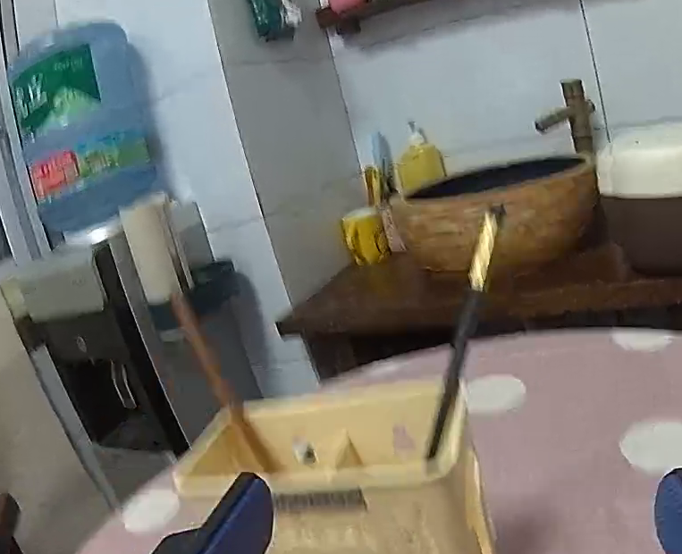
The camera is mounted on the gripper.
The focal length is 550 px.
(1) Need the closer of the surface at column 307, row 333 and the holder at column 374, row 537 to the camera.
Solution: holder at column 374, row 537
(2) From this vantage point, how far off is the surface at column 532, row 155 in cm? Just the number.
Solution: 114.7
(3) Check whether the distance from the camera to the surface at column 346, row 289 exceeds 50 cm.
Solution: yep
